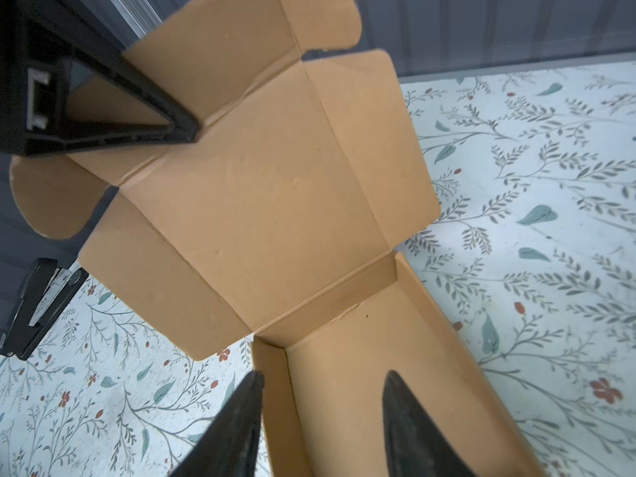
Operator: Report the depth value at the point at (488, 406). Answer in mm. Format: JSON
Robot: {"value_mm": 187}
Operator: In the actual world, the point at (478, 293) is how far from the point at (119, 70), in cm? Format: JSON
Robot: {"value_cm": 28}
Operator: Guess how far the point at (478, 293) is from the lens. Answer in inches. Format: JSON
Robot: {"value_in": 9}
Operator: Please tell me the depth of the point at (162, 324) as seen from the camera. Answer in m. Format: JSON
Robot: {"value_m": 0.22}
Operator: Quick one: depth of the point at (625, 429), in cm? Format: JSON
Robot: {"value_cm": 17}
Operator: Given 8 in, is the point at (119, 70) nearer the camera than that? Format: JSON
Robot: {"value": true}
